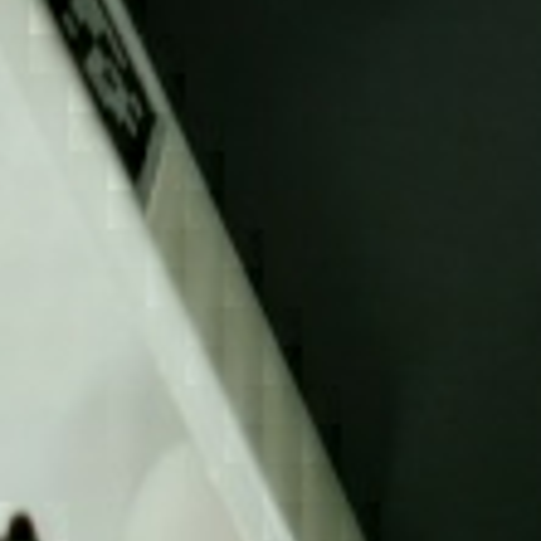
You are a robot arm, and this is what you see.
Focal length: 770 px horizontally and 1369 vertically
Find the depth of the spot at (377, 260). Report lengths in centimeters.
14.5 centimeters.

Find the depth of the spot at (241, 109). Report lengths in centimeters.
13.8 centimeters.

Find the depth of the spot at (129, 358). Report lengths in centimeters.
14.8 centimeters.

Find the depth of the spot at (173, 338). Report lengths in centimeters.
11.3 centimeters.

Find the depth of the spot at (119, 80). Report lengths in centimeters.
12.1 centimeters.

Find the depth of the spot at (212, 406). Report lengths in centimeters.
11.6 centimeters.

